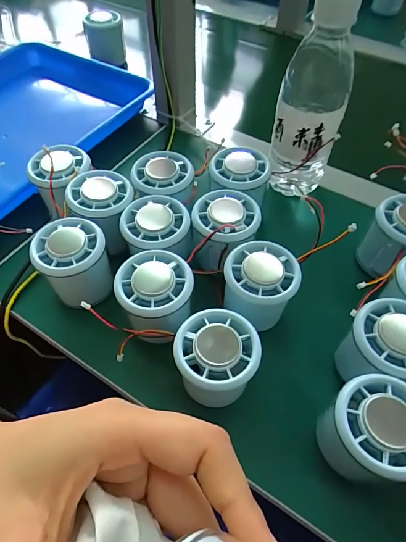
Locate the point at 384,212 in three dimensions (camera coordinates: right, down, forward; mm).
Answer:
(152, -49, 303)

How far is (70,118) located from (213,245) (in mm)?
396

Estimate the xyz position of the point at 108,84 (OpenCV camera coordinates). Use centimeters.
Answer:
(-12.5, -24.5, 47.9)

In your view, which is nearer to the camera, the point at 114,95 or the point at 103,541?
the point at 103,541

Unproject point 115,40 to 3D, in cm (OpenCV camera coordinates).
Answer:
(-12.8, -33.6, 53.4)

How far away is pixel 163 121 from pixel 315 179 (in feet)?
0.684

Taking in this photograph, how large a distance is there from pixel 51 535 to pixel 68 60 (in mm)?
540

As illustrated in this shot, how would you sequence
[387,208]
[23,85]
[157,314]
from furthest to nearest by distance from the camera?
[23,85], [387,208], [157,314]

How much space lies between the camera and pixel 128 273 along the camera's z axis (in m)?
0.267

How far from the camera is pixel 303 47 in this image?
29.6cm

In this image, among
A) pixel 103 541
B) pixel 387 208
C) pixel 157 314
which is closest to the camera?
pixel 103 541

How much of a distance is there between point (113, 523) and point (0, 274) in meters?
0.280

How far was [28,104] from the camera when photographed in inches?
21.64

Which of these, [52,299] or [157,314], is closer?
[157,314]

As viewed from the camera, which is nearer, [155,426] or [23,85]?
[155,426]

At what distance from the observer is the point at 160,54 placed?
1.213ft

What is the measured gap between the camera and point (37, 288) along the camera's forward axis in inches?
12.26

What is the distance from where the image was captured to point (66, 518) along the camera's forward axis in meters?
0.114

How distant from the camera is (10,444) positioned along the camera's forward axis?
132 millimetres

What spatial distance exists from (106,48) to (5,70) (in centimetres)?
15.3

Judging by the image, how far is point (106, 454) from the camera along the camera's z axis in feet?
0.400

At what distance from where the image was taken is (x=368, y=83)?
23.42 inches

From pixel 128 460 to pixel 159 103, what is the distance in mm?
428
